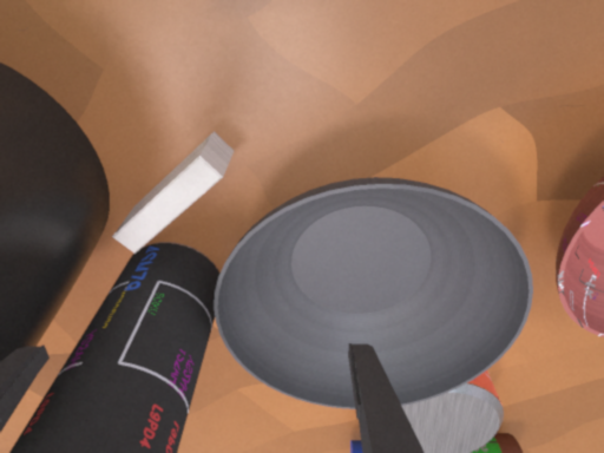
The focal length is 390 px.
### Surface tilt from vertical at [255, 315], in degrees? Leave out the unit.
40

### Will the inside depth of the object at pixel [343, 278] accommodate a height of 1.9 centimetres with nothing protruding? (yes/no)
Yes.

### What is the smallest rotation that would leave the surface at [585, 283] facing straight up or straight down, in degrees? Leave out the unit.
50

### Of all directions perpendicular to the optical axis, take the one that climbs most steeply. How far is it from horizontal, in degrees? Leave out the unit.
34

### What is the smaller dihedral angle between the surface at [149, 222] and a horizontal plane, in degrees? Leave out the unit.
0

